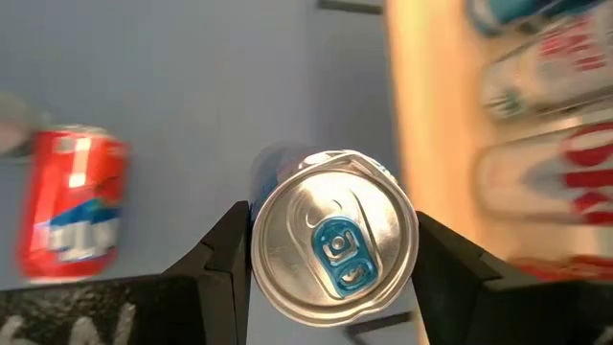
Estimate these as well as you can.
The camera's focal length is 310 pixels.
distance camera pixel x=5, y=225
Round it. Roughly 0.28 m.
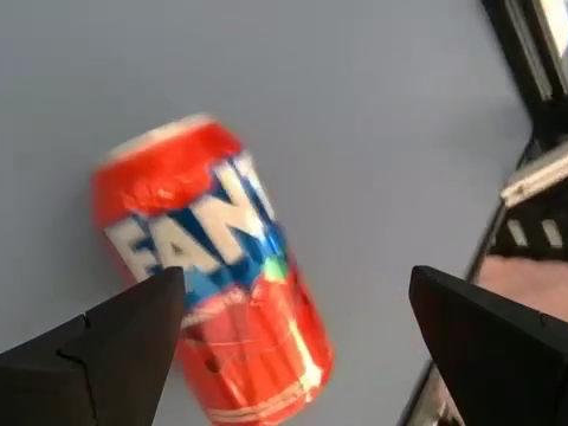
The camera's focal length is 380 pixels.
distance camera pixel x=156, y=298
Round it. Roughly 0.08 m.
